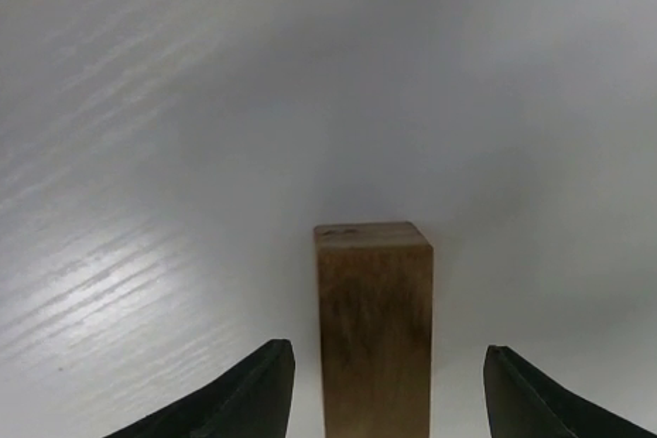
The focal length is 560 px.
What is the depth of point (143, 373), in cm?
16.9
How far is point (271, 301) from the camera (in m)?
0.168
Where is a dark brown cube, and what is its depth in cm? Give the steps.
Position in the image: (375, 266)
Edge pixels: (321, 340), (431, 334)
Span in the image = √((431 - 321)² + (340 - 334)²) = 110 px
Physical span ≈ 2.9 cm
Depth = focal length · physical span / span in the image = 560 · 2.9 / 110 = 14.8 cm
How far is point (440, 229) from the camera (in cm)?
16.9
